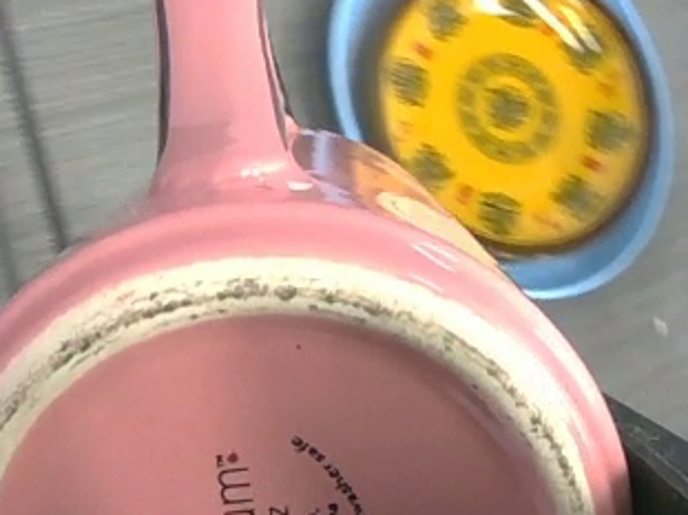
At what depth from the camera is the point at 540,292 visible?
0.45 m

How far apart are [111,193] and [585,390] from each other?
1.013ft

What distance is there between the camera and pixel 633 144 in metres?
0.48

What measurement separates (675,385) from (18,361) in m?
0.48

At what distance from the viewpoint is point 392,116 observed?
1.463 feet

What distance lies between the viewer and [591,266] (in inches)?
18.48

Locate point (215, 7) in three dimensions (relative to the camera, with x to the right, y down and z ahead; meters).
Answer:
(-0.018, -0.035, 0.134)

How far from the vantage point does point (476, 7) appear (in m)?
0.47

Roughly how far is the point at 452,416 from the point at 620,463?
0.02 meters

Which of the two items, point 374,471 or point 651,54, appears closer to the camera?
point 374,471

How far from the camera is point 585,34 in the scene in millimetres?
487

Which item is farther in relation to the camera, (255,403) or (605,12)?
(605,12)

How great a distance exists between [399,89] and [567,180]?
0.10m

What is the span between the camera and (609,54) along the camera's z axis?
0.49 m

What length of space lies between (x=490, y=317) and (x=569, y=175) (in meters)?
0.39

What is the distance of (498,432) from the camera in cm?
9.9

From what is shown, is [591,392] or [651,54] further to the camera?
[651,54]

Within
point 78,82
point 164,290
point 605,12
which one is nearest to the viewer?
point 164,290

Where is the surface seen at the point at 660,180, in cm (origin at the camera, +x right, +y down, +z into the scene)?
(16.2, -4.0, 50.3)

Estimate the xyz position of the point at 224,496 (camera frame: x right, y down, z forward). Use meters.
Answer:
(-0.013, 0.025, 0.100)

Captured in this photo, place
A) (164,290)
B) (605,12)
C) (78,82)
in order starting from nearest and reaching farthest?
(164,290) < (78,82) < (605,12)

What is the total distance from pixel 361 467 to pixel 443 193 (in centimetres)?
35.7

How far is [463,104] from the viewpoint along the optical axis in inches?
18.26
